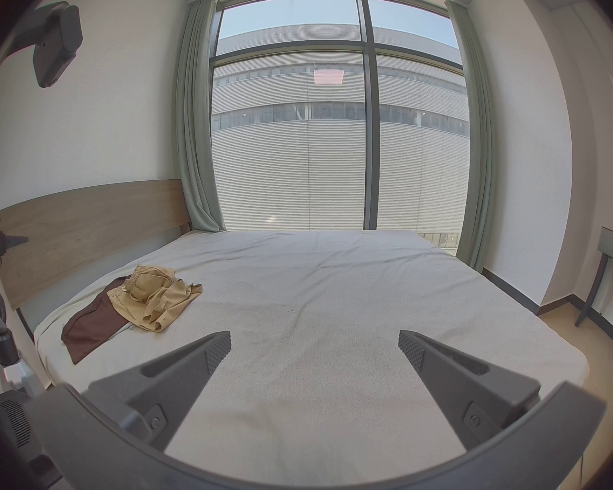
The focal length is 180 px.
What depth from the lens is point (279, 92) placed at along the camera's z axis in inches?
49.39

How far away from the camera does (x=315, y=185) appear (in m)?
1.492

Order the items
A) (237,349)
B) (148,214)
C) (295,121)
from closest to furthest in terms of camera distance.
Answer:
1. (237,349)
2. (148,214)
3. (295,121)

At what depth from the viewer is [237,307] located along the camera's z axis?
547mm

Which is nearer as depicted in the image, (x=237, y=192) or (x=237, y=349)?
(x=237, y=349)

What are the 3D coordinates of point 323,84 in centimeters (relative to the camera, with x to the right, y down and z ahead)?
(13.3, -134.9, 121.9)

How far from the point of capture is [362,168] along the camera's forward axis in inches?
56.36

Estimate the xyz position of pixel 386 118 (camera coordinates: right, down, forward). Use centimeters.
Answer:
(63.5, -101.0, 119.0)

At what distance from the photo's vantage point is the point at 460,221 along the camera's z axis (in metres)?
1.363

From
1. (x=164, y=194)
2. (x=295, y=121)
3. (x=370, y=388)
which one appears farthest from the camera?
(x=295, y=121)

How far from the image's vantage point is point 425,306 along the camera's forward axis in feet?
1.618

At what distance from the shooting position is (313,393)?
287mm

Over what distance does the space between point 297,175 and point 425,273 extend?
3.958 ft

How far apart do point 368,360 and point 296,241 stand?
35.59 inches

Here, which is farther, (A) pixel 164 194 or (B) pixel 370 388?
(A) pixel 164 194

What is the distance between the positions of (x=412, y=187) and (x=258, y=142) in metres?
1.349

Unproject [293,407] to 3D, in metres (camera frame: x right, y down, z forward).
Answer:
(-0.026, 0.292, 0.262)

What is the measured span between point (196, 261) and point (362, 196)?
133.6 cm

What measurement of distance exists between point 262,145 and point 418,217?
1473 mm

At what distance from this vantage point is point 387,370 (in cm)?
31.4

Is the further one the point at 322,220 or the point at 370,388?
the point at 322,220

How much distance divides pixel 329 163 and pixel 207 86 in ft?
4.174

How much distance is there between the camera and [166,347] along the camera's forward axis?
37.1cm
